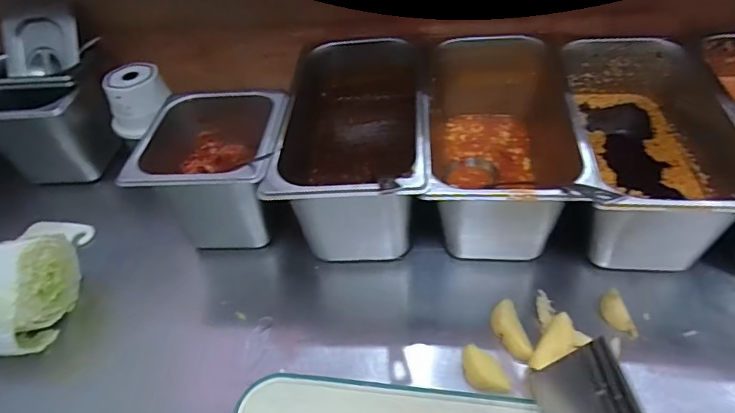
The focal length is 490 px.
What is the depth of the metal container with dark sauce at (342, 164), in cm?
64.9
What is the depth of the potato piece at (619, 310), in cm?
52.0
